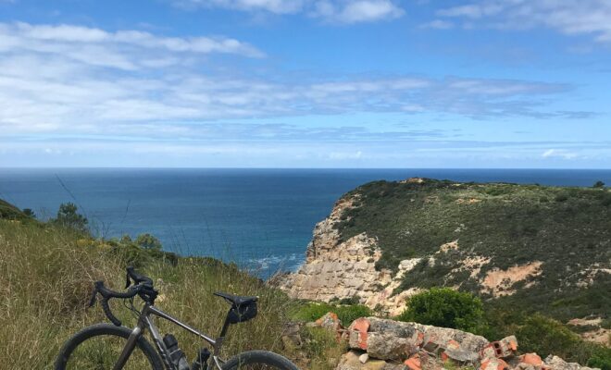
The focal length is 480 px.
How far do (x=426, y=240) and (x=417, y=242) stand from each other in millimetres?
985

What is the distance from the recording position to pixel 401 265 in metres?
42.7

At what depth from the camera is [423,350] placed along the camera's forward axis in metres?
6.73

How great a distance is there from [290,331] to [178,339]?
171 cm

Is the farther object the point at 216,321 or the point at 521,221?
the point at 521,221

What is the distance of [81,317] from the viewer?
5.38 meters

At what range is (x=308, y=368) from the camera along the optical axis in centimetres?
544

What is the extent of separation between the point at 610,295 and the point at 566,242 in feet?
37.3

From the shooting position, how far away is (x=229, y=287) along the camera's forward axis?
5.10 meters

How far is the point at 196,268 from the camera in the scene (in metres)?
5.55

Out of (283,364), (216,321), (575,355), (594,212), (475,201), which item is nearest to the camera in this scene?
(283,364)

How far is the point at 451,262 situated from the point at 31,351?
40.3 metres

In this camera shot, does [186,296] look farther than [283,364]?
Yes

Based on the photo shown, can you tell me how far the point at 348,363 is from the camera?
236 inches

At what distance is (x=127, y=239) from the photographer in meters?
9.13

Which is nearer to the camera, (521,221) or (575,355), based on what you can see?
(575,355)

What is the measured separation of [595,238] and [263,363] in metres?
43.1

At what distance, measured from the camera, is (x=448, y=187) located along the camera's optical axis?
6525 cm

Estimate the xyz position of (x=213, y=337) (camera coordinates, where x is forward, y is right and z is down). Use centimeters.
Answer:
(458, -89, 147)

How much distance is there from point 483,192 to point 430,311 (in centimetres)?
5014

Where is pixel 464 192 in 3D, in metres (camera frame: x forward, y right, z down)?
(61.53, 20.54, 1.02)

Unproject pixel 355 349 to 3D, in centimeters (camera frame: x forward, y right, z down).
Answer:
(636, 67, 220)

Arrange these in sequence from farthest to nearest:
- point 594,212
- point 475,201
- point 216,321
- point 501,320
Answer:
point 475,201
point 594,212
point 501,320
point 216,321
